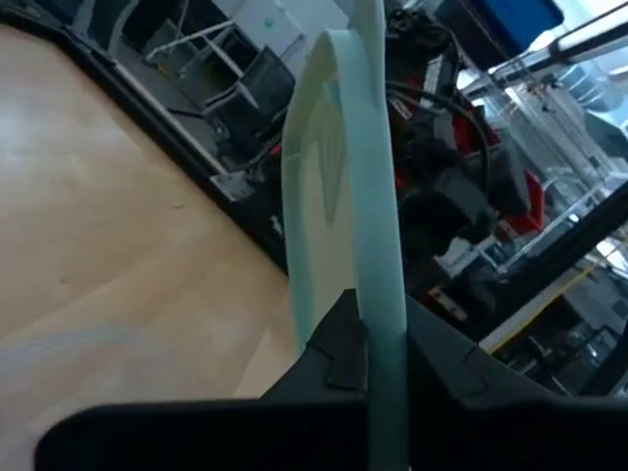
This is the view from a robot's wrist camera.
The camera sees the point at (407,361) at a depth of 0.081m.
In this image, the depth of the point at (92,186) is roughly 0.421m.
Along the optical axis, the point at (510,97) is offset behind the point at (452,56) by 3.163m.
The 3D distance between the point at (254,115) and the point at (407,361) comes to 3.294m.
